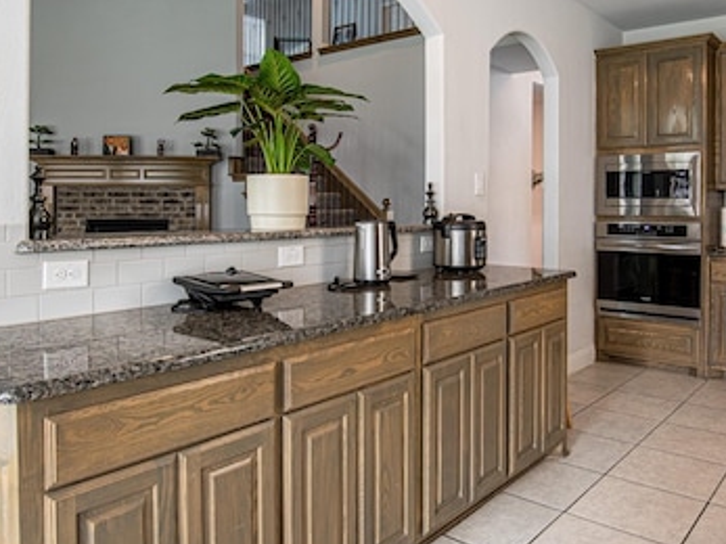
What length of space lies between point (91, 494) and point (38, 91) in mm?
6395

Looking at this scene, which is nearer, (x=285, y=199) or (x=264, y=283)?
(x=264, y=283)

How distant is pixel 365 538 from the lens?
2.09 meters

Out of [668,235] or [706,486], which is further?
[668,235]

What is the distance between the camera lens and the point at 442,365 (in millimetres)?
2343

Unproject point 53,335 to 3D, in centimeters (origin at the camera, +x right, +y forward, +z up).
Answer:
(-80, 175, -16)

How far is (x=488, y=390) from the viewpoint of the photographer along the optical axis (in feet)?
8.55

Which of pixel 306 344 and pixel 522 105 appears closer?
pixel 306 344

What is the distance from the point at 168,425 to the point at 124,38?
6.34 meters

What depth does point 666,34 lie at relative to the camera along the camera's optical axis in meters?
5.11

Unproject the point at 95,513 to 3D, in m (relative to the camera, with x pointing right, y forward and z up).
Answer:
(-0.55, 1.44, -0.50)

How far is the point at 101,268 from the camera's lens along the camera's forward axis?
80.1 inches

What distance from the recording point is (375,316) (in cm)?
202

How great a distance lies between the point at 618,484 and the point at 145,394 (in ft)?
7.52

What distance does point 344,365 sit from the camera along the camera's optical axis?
76.9 inches

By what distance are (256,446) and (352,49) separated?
4.89m

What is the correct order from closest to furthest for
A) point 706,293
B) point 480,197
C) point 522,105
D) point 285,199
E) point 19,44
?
point 19,44, point 285,199, point 480,197, point 706,293, point 522,105

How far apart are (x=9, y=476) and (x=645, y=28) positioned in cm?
554

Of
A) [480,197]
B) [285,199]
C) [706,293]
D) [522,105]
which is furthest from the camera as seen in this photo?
[522,105]

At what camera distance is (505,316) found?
2.67 meters

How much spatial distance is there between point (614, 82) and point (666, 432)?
2.66 metres

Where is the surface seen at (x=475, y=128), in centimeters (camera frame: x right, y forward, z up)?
(64, 350, 81)

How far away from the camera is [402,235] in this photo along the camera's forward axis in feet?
10.3
